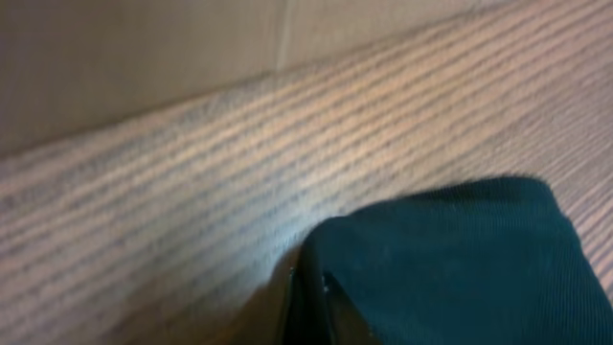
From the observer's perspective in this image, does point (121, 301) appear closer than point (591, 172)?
Yes

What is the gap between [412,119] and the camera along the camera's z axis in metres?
0.158

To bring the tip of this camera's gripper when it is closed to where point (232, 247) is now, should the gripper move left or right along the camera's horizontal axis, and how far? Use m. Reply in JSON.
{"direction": "left", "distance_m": 0.028}

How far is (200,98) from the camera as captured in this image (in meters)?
0.141

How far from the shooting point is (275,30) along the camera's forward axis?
127 millimetres

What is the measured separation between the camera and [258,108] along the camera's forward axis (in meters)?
0.145

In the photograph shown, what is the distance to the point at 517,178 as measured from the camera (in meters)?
0.151

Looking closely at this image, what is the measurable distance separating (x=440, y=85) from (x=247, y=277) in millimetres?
140

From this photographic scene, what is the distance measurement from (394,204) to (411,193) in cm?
1.1

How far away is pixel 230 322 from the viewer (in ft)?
0.353

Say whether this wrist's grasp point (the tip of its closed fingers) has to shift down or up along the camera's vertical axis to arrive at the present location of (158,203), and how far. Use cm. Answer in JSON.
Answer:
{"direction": "up", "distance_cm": 2.2}

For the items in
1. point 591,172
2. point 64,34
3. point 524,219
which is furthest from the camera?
point 591,172

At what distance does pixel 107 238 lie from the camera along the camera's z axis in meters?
0.112

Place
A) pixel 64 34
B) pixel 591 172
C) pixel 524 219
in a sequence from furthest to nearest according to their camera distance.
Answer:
pixel 591 172 → pixel 524 219 → pixel 64 34

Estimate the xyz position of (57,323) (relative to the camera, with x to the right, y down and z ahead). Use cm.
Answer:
(-8.1, 4.8, 9.9)

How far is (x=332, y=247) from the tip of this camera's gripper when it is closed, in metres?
0.029

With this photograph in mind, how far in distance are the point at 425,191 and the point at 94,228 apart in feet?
0.444

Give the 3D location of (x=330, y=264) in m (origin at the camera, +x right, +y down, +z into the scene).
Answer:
(0.009, 0.035, 0.119)

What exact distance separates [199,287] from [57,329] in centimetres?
4.4

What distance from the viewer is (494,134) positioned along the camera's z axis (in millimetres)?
163

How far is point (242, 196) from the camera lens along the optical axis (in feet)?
0.415

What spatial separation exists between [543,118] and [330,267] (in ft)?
0.497

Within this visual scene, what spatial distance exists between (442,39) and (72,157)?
0.199m

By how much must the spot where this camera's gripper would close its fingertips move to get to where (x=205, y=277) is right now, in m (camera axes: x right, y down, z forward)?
(-0.036, 0.004, 0.017)

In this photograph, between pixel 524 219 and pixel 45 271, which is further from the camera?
pixel 524 219

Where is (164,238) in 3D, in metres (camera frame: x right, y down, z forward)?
(-0.053, 0.024, 0.115)

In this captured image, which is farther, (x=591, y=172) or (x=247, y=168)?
(x=591, y=172)
